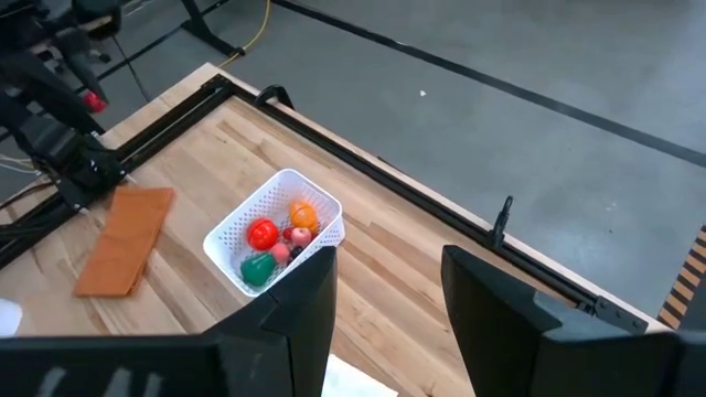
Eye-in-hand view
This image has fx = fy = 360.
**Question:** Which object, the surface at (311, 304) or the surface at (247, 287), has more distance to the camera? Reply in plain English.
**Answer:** The surface at (247, 287) is farther.

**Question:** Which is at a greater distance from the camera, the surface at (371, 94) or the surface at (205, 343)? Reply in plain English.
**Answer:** I think the surface at (371, 94).

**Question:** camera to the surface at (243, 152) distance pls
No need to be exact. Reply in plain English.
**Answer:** It's about 78 centimeters away.

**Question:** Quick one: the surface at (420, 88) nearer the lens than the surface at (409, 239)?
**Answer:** No.

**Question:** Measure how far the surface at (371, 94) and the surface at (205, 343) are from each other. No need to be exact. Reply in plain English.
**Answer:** That's roughly 220 centimeters.

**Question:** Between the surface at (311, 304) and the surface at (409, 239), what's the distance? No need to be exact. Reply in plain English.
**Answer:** I'd say 54 centimeters.

